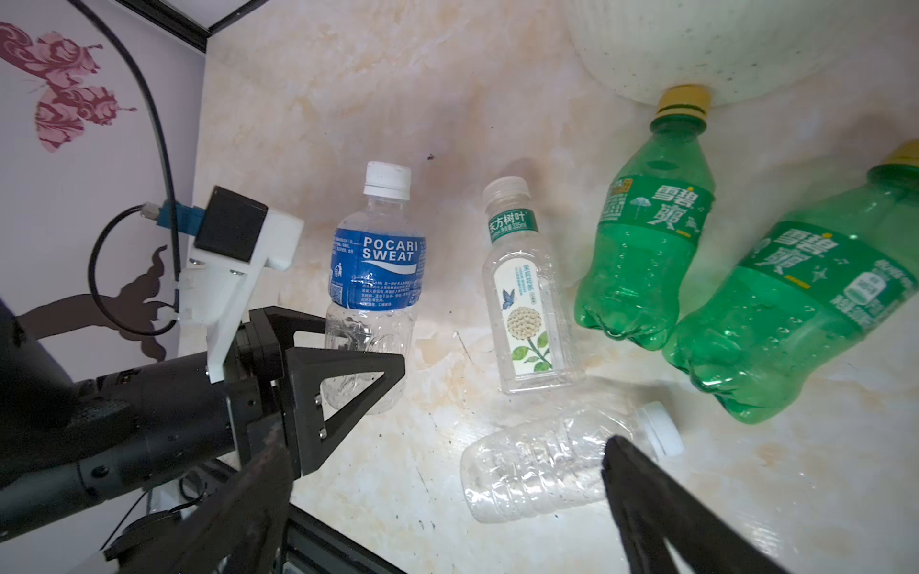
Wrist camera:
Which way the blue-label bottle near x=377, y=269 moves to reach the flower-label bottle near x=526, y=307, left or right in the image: right.
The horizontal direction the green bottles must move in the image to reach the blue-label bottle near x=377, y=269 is left.
